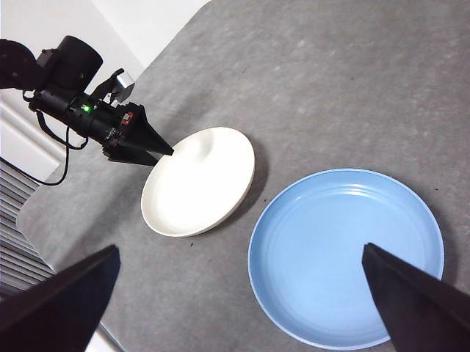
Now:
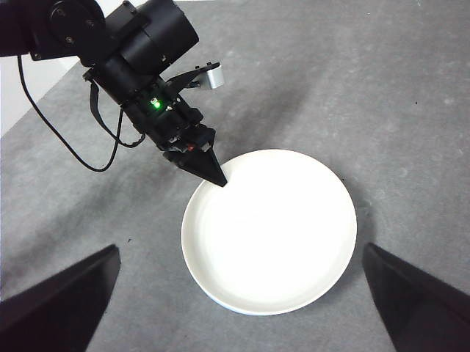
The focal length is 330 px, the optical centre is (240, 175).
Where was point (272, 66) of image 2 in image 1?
[350, 55]
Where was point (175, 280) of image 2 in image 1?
[235, 292]
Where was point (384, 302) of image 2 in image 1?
on the gripper
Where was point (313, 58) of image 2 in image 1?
[399, 43]
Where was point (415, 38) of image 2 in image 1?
out of view
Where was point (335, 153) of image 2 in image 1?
[427, 156]
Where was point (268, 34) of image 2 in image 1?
[345, 19]
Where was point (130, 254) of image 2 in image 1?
[192, 260]
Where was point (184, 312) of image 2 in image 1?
[244, 329]
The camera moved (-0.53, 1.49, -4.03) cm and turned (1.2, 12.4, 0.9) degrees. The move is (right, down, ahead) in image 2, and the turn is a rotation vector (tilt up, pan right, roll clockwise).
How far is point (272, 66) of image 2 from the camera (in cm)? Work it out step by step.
Match in image 1: (350, 55)
Lens distortion: small
Corrected for the turn = (350, 55) rotated by (-1.2, -12.4, -0.9) degrees = (273, 67)
Parallax in x = 273 - 272 = 1 px, too small to triangulate
Estimated depth ≈ 61.8 cm
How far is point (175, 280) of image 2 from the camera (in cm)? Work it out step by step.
Match in image 1: (235, 292)
Lens distortion: small
Corrected for the turn = (235, 292) rotated by (-1.2, -12.4, -0.9) degrees = (164, 304)
Parallax in y = 304 - 280 = 24 px
Pixels from centre = 304 - 175 = 129 px
Depth = (focal length * move down - pixels from centre * move ahead) / parallax = (330 * 1.49 - 129 * (-4.03)) / 24 = (491.7 - (-519.87)) / 24 = 1011.57 / 24 = 42.1 cm
